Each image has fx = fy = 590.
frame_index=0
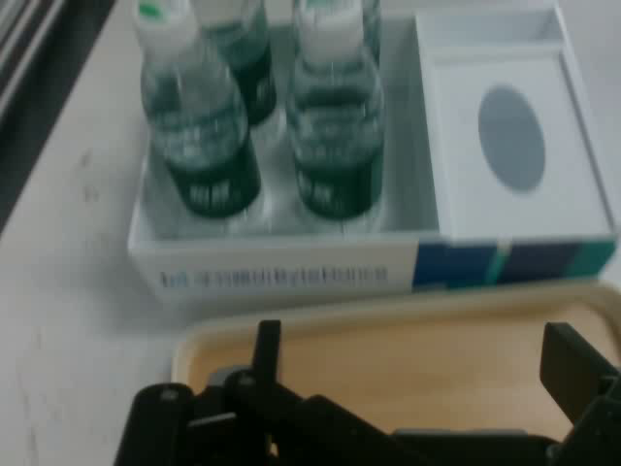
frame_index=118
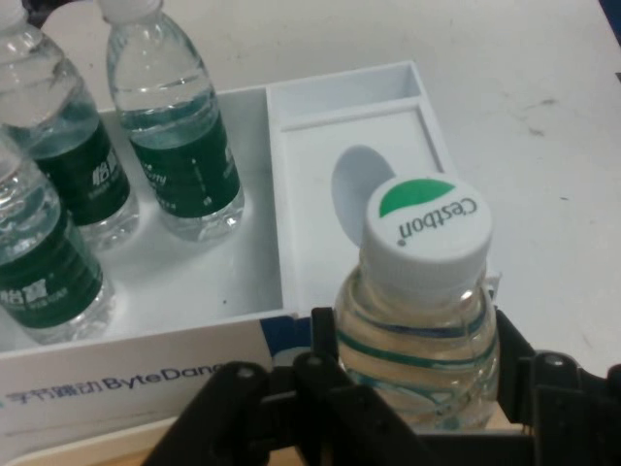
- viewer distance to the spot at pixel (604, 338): 35 centimeters.
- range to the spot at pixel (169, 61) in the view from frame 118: 33 centimeters.
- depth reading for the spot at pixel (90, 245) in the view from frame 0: 46 centimeters.
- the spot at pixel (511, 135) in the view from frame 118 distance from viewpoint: 47 centimeters.
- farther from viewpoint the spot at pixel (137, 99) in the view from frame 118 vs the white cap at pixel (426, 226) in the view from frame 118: The spot at pixel (137, 99) in the view from frame 118.
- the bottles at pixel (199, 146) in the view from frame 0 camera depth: 35 centimeters.
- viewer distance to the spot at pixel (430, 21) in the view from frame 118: 59 centimeters.
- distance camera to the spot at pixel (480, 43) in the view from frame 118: 55 centimeters.
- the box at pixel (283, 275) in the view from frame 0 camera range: 39 centimeters.
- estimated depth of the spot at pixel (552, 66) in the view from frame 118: 52 centimeters.
